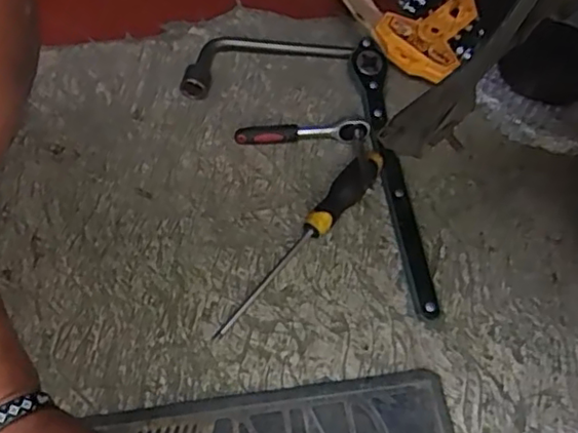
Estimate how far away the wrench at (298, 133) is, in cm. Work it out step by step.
Opposite edges: (234, 134), (369, 130)
Physical size across the line of sight ≈ 14.5 cm
Size in pixels = √((369 − 234)² + (134 − 130)²) = 135 px
Focal length ≈ 640 px
Depth = focal length × physical size ÷ size in pixels = 640 × 14.5 ÷ 135 = 68.7 cm
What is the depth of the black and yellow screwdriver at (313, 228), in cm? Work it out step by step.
Opposite edges: (377, 152), (213, 339)
Physical size across the line of sight ≈ 23.7 cm
Size in pixels = √((377 − 213)² + (339 − 152)²) = 249 px
Depth = focal length × physical size ÷ size in pixels = 640 × 23.7 ÷ 249 = 60.9 cm
